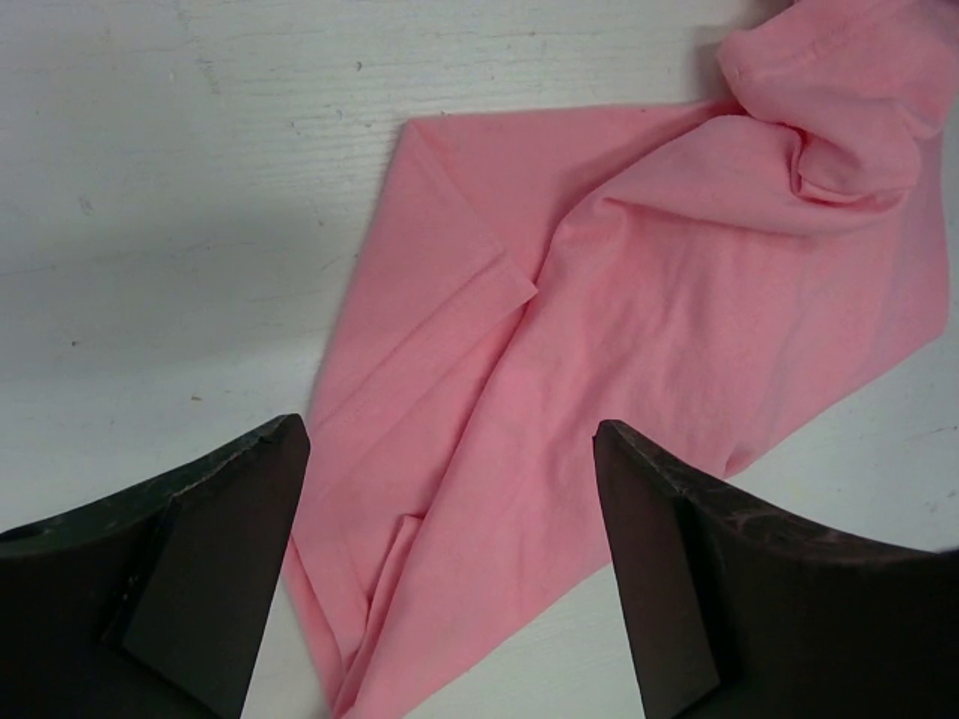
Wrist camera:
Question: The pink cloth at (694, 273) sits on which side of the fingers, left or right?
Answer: right

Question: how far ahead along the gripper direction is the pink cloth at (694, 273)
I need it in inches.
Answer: 5

